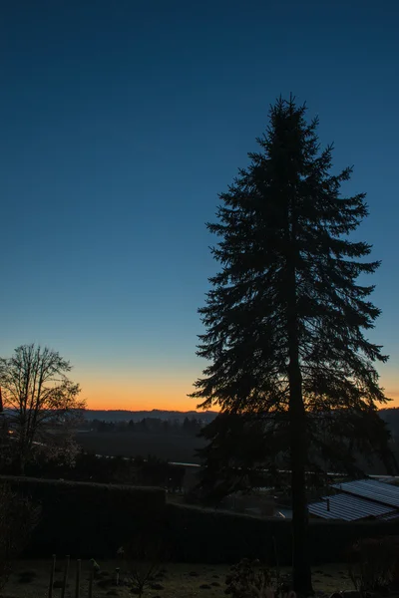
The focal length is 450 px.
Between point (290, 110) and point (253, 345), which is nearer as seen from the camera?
point (253, 345)

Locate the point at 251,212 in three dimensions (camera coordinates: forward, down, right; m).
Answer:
(16.61, -3.15, 1.91)

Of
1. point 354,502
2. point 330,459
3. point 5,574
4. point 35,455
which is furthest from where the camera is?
point 35,455

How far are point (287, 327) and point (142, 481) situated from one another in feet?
123

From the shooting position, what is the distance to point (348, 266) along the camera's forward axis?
16.0m

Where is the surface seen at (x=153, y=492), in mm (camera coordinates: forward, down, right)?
(18625, 7952, -1901)

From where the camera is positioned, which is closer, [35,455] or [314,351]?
[314,351]

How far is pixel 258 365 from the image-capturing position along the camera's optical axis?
583 inches

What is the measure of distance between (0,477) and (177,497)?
25983 millimetres

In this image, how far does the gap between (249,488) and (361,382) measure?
16.4ft

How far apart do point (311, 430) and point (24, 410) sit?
2892 centimetres

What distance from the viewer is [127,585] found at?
44.2 ft

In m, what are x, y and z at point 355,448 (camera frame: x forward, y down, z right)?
(14.75, 4.84, 5.07)

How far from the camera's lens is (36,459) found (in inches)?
1417

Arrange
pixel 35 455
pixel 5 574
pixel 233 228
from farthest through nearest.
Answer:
pixel 35 455
pixel 233 228
pixel 5 574

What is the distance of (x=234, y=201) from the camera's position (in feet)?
55.3

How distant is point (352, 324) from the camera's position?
48.8 ft

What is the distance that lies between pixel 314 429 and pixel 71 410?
28468 millimetres

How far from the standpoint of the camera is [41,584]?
12727mm

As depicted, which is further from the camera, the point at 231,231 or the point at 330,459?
the point at 231,231

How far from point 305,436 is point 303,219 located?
7.51m

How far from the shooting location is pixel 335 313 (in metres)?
14.7
